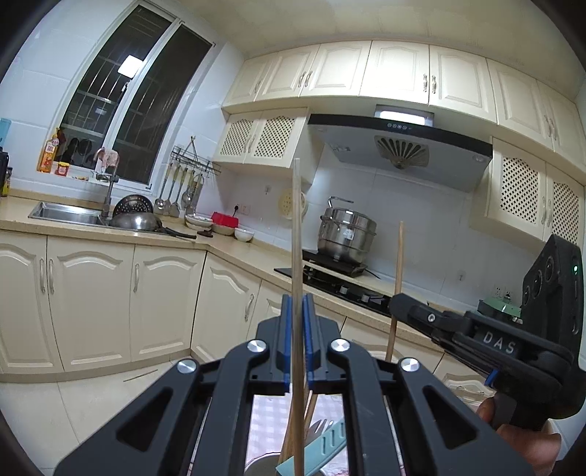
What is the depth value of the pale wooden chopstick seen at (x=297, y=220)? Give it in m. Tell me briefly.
Roughly 0.149 metres from the viewpoint.

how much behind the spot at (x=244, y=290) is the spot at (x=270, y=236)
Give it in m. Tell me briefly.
0.644 metres.

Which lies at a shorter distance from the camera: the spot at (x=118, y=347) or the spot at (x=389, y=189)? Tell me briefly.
Should be the spot at (x=118, y=347).

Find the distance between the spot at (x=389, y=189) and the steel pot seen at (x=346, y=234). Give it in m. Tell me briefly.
Estimated: 0.522 metres.

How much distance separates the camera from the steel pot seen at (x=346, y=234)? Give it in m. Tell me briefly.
Close to 1.033 metres.

